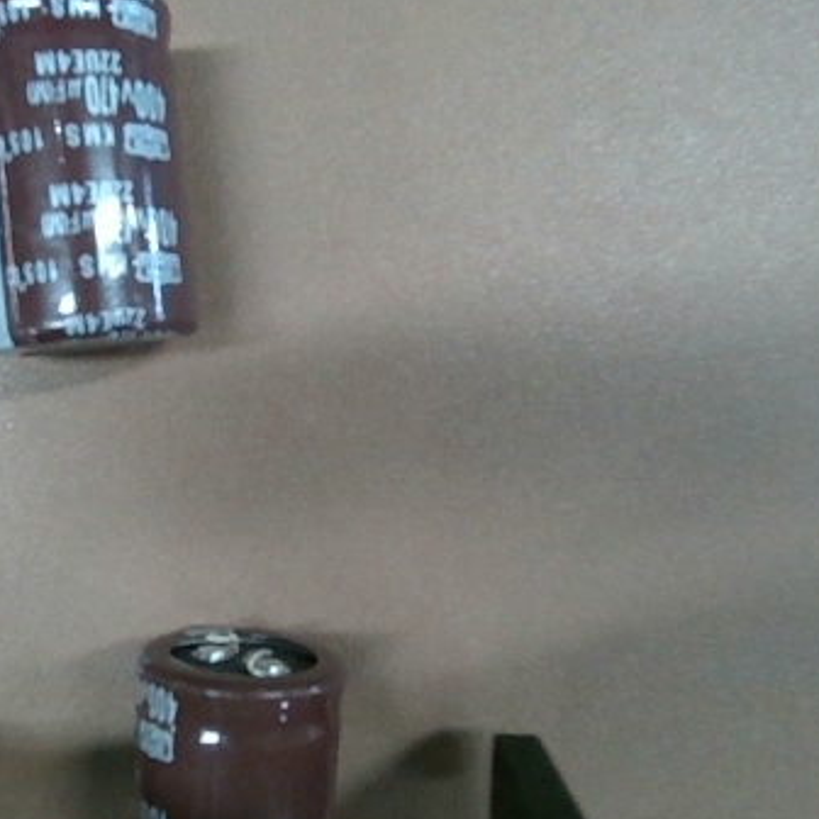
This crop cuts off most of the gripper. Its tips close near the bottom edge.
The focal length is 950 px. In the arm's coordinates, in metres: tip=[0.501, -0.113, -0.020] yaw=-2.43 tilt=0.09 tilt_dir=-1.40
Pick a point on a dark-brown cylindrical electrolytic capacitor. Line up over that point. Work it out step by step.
Dark-brown cylindrical electrolytic capacitor: at (237, 705)
Going straight down, the gripper lands at: (216, 786)
Gap right in the picture ≈ 0.004 m
Gap up in the picture ≈ 0.026 m
Picture right, in the arm's axes = (cos(yaw), sin(yaw)) = (cos(-2.43), sin(-2.43)) = (-0.757, -0.653)
Picture up, in the arm's axes = (-sin(yaw), cos(yaw)) = (0.653, -0.757)
Move = gap right × picture right + gap up × picture up = 0.004 × (-0.757, -0.653) + 0.026 × (0.653, -0.757) = (0.014, -0.022) m
New position = tip + move = (0.501, -0.113) + (0.014, -0.022) = (0.515, -0.135) m
Distance to move = √(0.014² + (-0.022)²) = 0.026 m
Lined up to begin with (within 0.02 m)? 0.026 ≥ 0.02, so no
